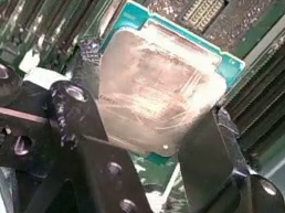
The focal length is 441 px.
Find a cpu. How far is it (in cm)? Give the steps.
Location: (157, 88)
Endpoints: (100, 56), (202, 114)
Size in pixels = √((202 − 100)² + (114 − 56)²) = 117 px
Physical size ≈ 4.0 cm
Distance from the camera = focal length × physical size ÷ size in pixels = 441 × 4.0 ÷ 117 = 15.1 cm
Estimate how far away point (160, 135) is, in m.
0.15
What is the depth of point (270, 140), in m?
0.25
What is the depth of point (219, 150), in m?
0.13
